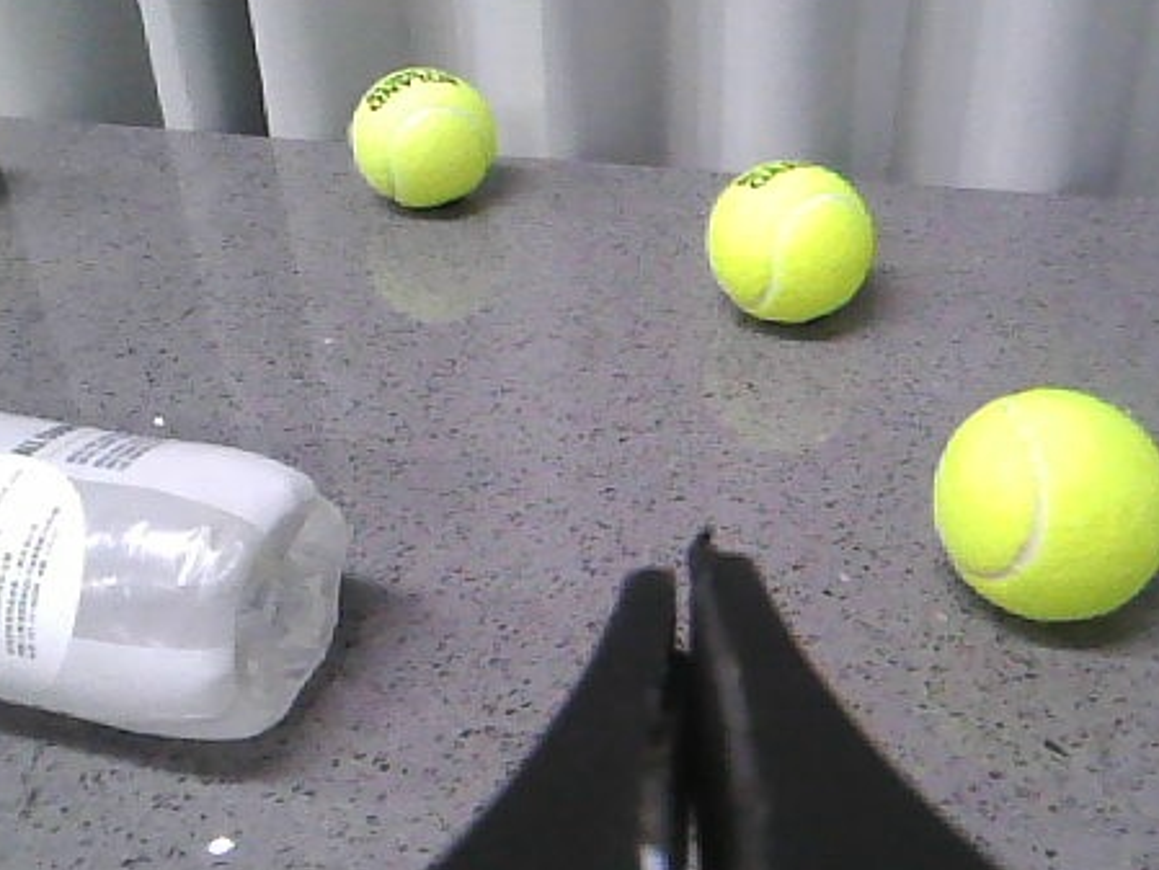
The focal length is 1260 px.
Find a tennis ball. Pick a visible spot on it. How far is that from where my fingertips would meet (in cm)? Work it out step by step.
Where the fingertips would meet: at (693, 654), depth ≈ 11.7 cm
Tennis ball: at (1057, 512), depth ≈ 34.1 cm
Ahead = object depth - fingertip depth = 34.1 - 11.7 = 22.4 cm
Right of the fingertips ≈ 9.9 cm
Down from the fingertips ≈ 2.2 cm
Straight-line distance = √(ahead² + right² + down²) = √(22.4² + 9.9² + 2.2²) = 24.6 cm
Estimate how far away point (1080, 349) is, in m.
0.508
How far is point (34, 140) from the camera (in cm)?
71.5
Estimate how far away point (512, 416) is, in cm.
46.7
